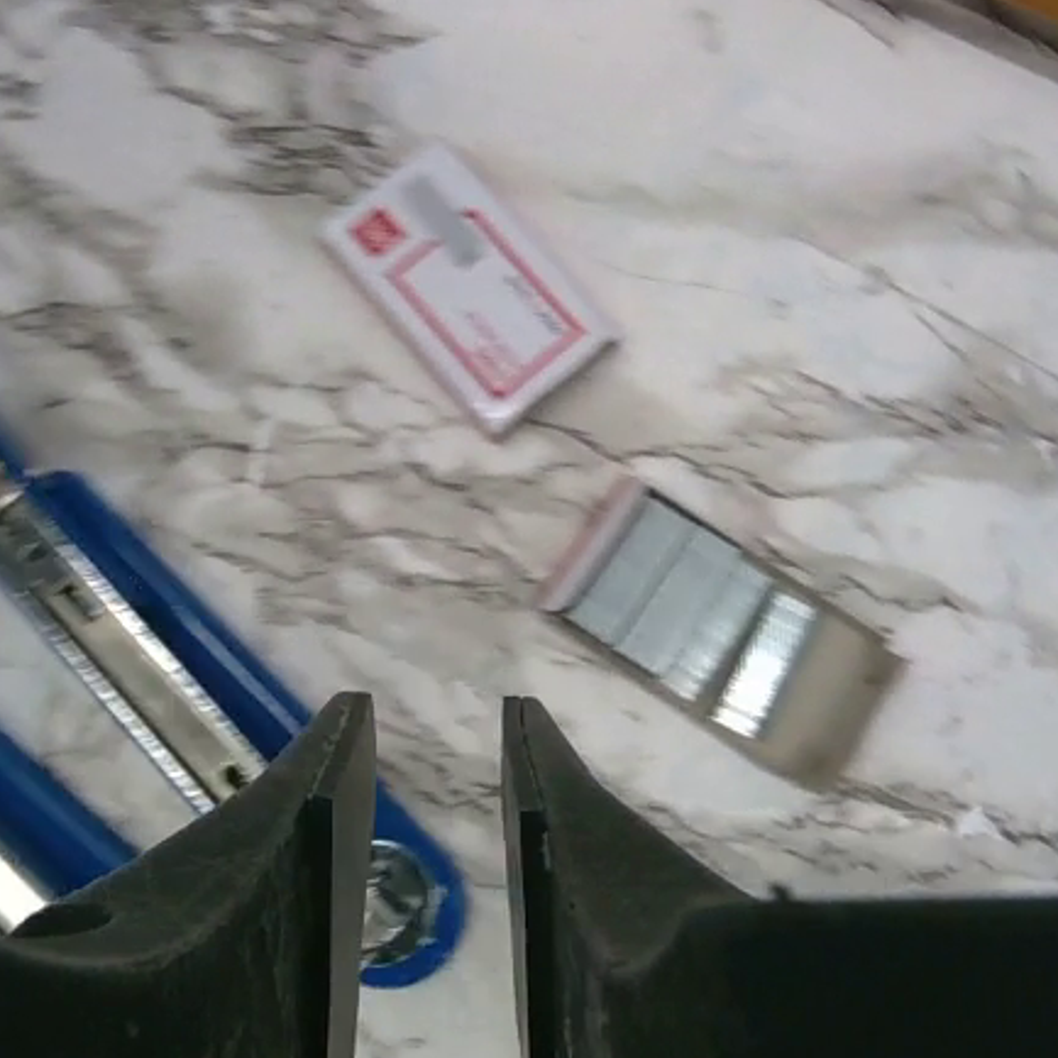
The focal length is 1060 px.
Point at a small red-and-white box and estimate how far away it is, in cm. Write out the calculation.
Pixel: (507, 331)
Endpoints: (382, 182), (555, 387)
Size in pixels = sqrt((555 - 382)^2 + (387 - 182)^2) = 268 px
Actual size ≈ 6.8 cm
Distance = focal length * actual size / size in pixels = 1060 * 6.8 / 268 = 26.9 cm
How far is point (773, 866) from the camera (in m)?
0.249
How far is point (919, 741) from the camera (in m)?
0.250
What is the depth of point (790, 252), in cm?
26.5
